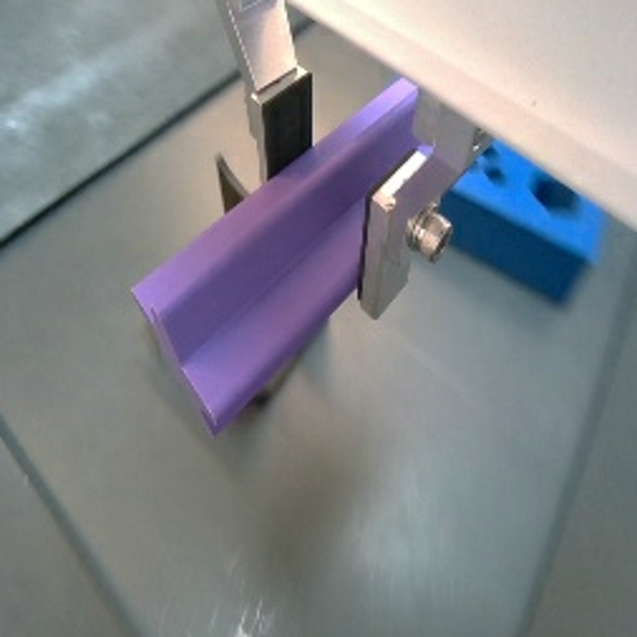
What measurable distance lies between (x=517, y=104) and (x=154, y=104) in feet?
1.590

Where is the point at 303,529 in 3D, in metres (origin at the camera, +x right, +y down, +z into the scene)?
(-0.010, 0.109, 0.269)

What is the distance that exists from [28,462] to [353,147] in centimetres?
29.6

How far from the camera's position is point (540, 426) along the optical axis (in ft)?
1.009

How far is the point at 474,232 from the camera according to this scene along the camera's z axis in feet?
1.216

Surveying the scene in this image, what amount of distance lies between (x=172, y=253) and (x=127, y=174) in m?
0.113

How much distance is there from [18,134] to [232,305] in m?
0.403

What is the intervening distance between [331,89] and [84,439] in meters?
0.422

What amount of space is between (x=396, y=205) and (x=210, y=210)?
33.7cm

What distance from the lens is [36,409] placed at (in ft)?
0.994

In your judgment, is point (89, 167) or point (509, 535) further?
point (89, 167)

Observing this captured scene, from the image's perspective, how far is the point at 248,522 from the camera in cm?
27.0

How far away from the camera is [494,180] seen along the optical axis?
0.380 meters

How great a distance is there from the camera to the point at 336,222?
0.475 ft

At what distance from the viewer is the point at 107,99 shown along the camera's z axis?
0.432m

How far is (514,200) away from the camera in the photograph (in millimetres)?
353

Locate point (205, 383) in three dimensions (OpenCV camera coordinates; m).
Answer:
(-0.033, 0.014, 0.114)

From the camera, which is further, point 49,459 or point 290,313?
point 49,459

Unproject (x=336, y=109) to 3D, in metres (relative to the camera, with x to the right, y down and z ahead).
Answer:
(0.022, -0.200, 0.499)

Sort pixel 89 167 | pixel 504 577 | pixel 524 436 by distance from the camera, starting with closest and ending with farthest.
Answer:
pixel 504 577
pixel 524 436
pixel 89 167

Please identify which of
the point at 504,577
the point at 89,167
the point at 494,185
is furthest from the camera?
the point at 89,167

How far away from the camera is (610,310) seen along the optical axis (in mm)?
361

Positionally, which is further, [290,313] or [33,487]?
[33,487]
